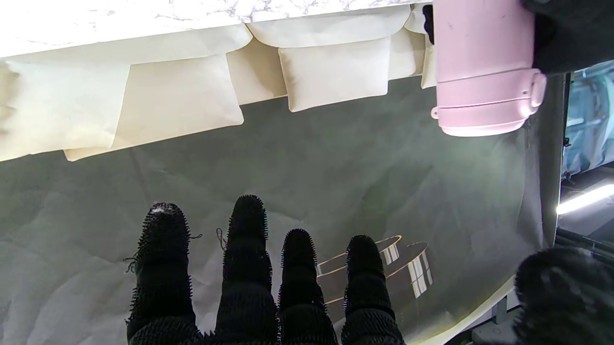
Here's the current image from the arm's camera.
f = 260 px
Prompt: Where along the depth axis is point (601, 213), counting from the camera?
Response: Roughly 292.6 cm

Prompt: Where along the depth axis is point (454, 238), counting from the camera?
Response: Roughly 94.3 cm

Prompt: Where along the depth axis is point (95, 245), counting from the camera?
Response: Roughly 49.7 cm

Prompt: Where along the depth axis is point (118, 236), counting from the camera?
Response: Roughly 51.3 cm

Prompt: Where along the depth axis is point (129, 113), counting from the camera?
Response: Roughly 49.3 cm

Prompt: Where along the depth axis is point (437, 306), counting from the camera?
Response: Roughly 90.0 cm

